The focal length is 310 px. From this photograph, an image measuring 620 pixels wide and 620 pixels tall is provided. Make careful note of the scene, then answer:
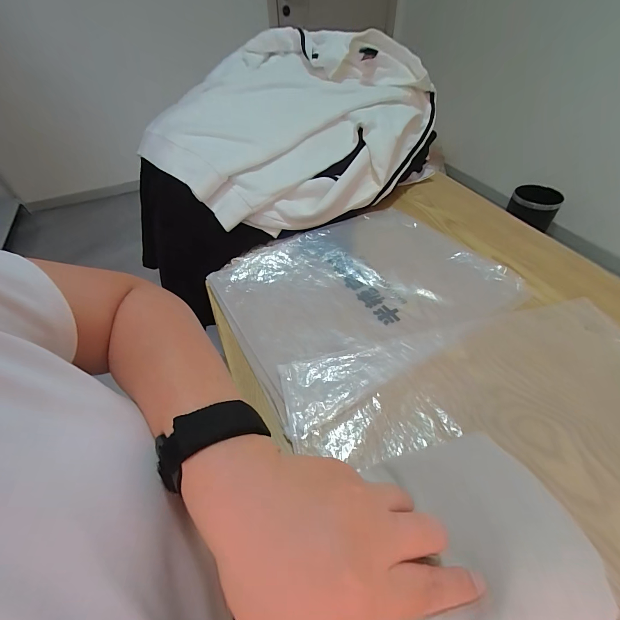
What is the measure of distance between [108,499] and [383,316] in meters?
0.36

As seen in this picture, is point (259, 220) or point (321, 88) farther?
point (321, 88)

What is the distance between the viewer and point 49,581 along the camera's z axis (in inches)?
5.31

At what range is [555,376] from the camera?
0.37 meters

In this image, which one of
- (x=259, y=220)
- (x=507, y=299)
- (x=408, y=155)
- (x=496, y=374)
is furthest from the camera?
(x=408, y=155)

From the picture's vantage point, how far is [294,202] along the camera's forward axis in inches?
21.77

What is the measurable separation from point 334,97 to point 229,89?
0.22m

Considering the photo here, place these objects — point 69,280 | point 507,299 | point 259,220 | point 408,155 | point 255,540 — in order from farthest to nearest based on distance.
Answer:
point 408,155 → point 259,220 → point 507,299 → point 69,280 → point 255,540

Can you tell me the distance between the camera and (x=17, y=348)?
178mm

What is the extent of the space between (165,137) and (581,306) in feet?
2.53

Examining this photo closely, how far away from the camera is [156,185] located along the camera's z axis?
64.7 cm

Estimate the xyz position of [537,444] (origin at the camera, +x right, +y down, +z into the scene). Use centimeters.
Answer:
(23.4, 13.9, 32.0)

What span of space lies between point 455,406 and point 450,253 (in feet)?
0.90

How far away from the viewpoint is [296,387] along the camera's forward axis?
369 millimetres

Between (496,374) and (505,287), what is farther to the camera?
(505,287)

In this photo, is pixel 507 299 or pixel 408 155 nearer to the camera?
pixel 507 299

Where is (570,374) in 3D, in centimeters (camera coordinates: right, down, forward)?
(31.3, 7.7, 37.4)

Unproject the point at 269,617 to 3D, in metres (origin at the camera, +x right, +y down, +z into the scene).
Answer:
(-0.019, 0.142, 0.145)

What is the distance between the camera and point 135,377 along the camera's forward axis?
25.0cm

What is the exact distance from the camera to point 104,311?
0.808 feet

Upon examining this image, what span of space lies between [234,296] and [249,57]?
0.56 metres

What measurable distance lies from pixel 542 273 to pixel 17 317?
636 millimetres

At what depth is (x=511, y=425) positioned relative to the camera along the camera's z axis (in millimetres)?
336
